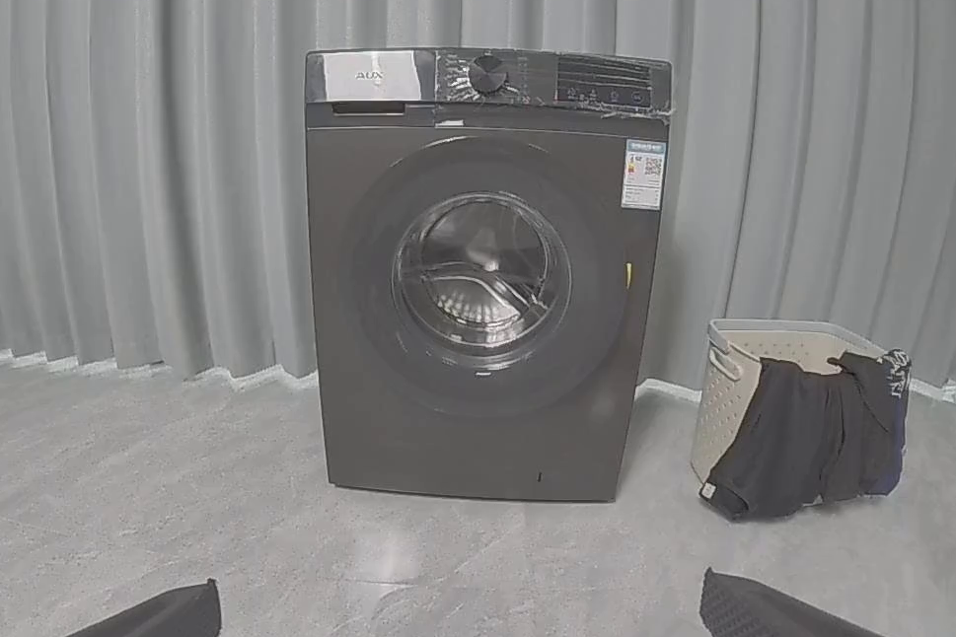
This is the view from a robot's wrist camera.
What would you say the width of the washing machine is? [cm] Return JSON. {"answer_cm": 58.7}
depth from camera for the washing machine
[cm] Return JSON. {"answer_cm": 80.5}
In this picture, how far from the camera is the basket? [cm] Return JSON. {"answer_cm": 94.7}
